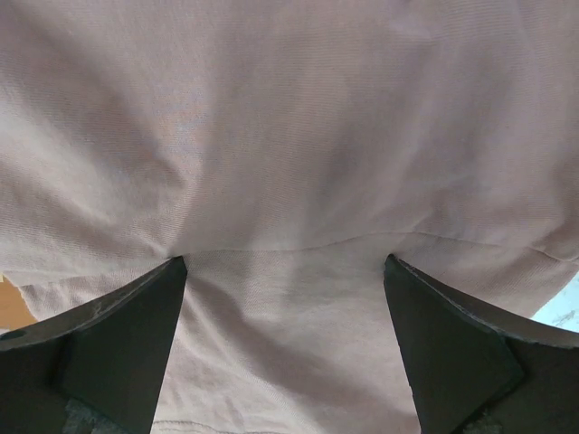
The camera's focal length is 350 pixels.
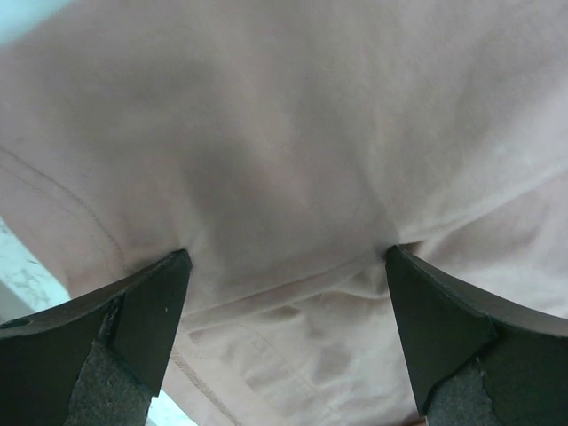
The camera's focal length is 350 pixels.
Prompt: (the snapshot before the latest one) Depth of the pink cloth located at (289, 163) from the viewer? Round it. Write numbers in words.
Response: Twelve centimetres.

